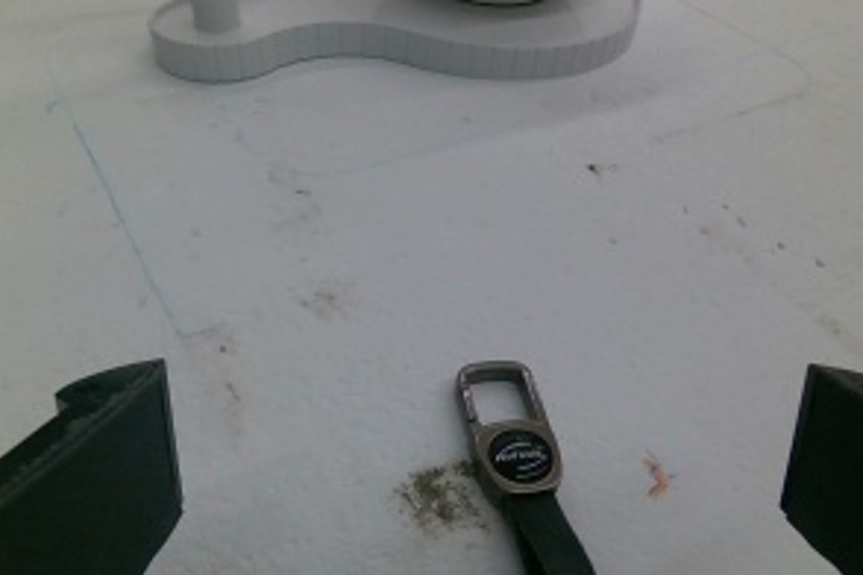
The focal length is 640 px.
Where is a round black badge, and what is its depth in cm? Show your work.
Location: (523, 459)
Opposite edges: (491, 457), (553, 457)
Size in the image = 553 - 491 = 62 px
Physical size ~ 1.5 cm
Depth = focal length * physical size / size in the image = 640 * 1.5 / 62 = 15.5 cm
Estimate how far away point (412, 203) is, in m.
0.231
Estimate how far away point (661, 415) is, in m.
0.177
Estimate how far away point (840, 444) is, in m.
0.084
